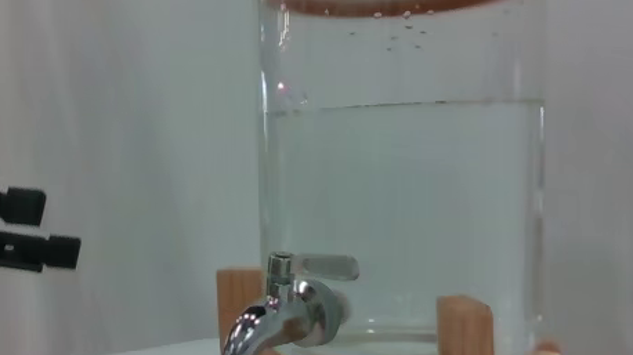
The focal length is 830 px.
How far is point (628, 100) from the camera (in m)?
0.51
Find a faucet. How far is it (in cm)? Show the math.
Location: (300, 312)
Endpoints: (261, 298), (333, 336)
Size in pixels = sqrt((333 - 261)^2 + (336 - 298)^2) = 81 px
Physical size ≈ 4.1 cm
Depth = focal length * physical size / size in pixels = 830 * 4.1 / 81 = 42.0 cm
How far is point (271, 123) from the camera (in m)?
0.43
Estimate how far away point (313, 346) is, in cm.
41.6
